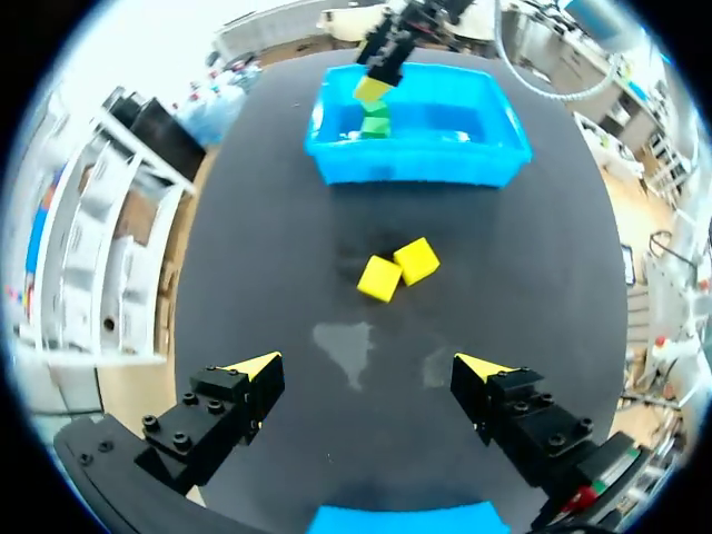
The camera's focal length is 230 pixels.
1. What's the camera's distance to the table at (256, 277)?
25 cm.
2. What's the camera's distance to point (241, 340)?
23 cm.
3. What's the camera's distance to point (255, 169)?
29 cm.
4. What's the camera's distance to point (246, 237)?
26 cm.
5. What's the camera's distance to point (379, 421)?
20 cm.
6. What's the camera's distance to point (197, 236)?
27 cm.
